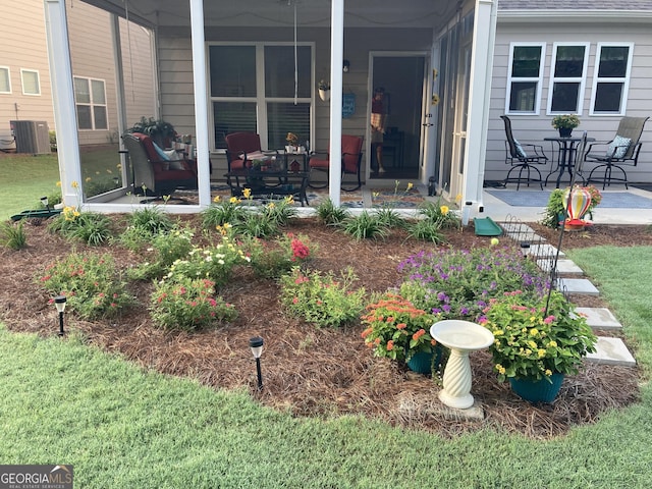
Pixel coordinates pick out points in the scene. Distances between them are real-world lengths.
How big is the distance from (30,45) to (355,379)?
15.6 m

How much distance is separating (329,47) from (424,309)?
6.45 m

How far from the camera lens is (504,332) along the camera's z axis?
2.48 metres

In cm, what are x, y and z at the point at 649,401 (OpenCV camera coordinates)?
(167, 81, 258)

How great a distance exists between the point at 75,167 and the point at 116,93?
1.84 metres

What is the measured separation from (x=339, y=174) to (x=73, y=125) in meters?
3.12

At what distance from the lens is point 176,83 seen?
8.43 metres

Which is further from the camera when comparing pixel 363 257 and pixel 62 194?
pixel 62 194

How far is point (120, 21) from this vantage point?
23.8 ft

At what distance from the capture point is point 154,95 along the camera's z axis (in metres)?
8.28

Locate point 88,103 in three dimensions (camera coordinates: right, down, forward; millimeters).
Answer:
(-3034, -1800, 6383)

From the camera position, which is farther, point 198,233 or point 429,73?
point 429,73

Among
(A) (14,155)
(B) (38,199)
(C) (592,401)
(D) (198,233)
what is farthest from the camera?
(A) (14,155)

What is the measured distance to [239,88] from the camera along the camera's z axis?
8.45 metres

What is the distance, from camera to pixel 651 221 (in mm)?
5914

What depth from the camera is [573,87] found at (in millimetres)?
8836

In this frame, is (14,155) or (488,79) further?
(14,155)

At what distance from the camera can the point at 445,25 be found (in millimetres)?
7184

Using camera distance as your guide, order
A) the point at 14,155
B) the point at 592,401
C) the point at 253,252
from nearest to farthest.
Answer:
the point at 592,401 < the point at 253,252 < the point at 14,155

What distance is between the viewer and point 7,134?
13.6m

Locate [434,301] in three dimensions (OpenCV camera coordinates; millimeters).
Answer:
(664, 346, 3062)

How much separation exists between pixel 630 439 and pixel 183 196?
6.18m

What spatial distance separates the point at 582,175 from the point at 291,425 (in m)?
8.37
